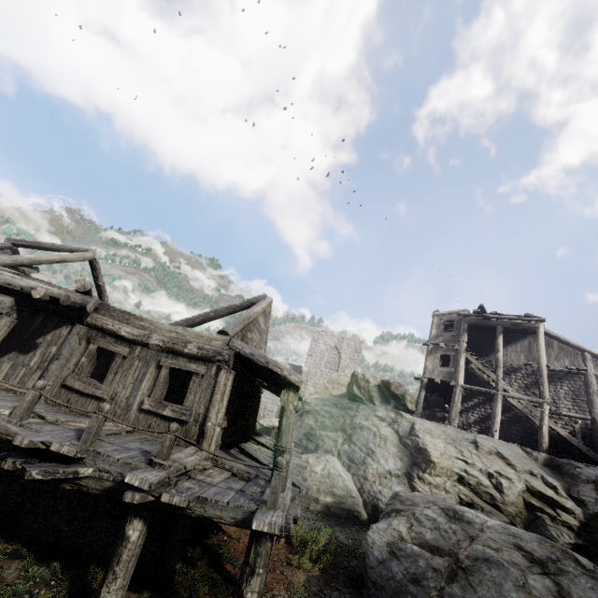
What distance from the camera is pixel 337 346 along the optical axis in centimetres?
3488

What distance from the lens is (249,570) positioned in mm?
4824

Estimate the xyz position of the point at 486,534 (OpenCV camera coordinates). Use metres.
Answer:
(4.46, 5.61, 7.11)

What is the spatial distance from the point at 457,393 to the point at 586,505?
8162 millimetres

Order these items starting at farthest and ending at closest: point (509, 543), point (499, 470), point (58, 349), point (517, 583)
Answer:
1. point (499, 470)
2. point (58, 349)
3. point (509, 543)
4. point (517, 583)

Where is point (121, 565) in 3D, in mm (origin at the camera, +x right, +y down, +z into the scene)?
(-2935, 4423, 4957)

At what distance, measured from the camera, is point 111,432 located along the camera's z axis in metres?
6.95

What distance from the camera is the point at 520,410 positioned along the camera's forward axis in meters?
20.1

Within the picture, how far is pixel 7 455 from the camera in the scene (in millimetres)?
5430

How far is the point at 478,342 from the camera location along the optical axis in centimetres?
2355

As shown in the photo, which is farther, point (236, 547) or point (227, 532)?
point (227, 532)

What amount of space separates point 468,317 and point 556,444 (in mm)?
9259

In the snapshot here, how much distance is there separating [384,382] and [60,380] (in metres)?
16.7

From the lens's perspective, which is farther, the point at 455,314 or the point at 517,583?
the point at 455,314

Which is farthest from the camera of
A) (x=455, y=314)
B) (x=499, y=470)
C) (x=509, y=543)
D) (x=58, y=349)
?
(x=455, y=314)

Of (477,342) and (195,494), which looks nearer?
(195,494)

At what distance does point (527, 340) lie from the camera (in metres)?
22.0

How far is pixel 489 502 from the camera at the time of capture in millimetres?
13336

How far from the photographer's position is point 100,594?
4.79 m

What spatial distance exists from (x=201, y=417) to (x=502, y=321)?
2182 cm

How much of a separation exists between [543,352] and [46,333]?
84.5 feet

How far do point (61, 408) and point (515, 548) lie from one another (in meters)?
11.5

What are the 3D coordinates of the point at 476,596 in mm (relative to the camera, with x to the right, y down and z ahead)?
(3616, 6046, 6074)
